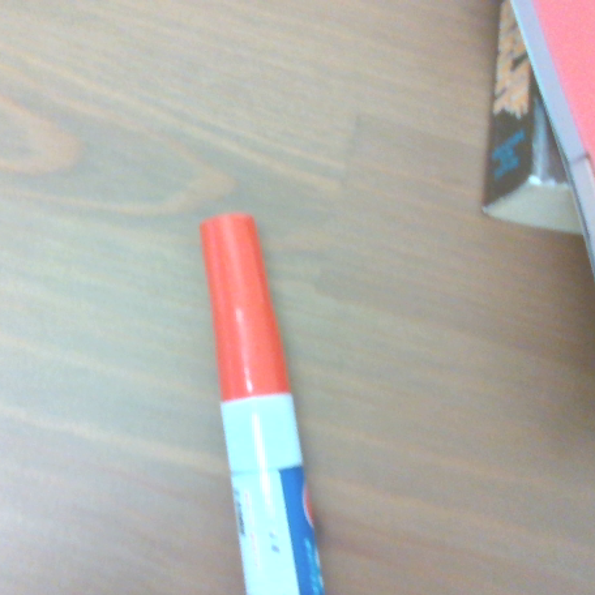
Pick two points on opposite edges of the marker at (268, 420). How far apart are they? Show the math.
True span ≈ 1.5 cm
Edge pixels: (225, 428), (293, 417)
Apparent span = √((293 - 225)² + (428 - 417)²) = 69 px
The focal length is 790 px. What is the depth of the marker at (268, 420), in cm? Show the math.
Depth = focal length · true span / apparent span = 790 · 1.5 / 69 = 17.2 cm
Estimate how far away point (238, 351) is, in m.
0.173
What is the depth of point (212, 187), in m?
0.192
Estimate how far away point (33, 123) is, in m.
0.191
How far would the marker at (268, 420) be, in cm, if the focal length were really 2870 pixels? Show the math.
Depth = focal length · true span / apparent span = 2870 · 1.5 / 69 = 62.4 cm
